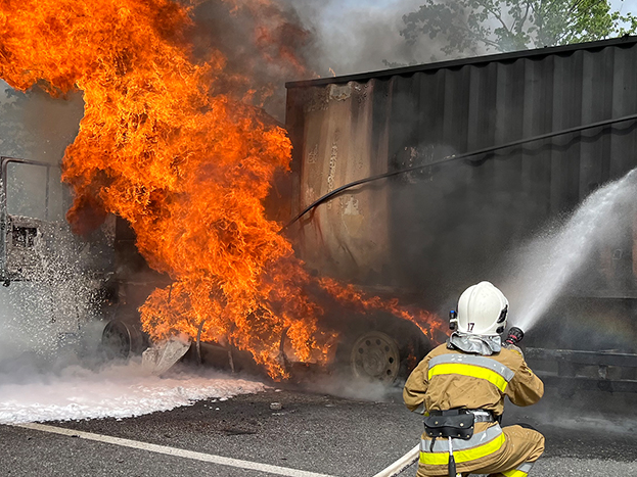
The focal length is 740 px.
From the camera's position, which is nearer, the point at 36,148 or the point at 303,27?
the point at 303,27

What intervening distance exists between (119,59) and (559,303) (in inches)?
221

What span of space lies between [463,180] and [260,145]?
8.45ft

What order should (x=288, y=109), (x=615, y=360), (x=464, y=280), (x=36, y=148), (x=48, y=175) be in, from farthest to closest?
(x=36, y=148) → (x=48, y=175) → (x=288, y=109) → (x=464, y=280) → (x=615, y=360)

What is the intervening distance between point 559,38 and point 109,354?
865 inches

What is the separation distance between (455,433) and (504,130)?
4.52 m

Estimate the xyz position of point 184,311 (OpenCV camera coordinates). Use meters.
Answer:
(-1.59, 0.86, 8.96)

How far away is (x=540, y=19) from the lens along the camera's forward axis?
26582mm

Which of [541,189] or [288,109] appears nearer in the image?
[541,189]

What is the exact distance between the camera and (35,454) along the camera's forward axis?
5520mm

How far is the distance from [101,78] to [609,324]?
614 centimetres

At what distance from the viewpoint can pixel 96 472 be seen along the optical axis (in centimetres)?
505

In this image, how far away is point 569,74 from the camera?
6.92m

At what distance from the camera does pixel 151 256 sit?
9374 mm

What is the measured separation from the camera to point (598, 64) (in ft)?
22.2

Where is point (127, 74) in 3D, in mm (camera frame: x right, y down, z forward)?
(-2225, -1924, 8649)

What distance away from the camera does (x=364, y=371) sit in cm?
795

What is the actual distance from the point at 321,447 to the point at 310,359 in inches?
103

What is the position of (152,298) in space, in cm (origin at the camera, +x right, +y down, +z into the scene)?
(-204, 74, 930)

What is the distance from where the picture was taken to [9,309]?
1478cm

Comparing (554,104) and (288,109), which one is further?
(288,109)

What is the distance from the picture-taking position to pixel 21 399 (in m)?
7.45

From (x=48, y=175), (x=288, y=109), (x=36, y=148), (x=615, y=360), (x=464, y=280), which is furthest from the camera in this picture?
(x=36, y=148)
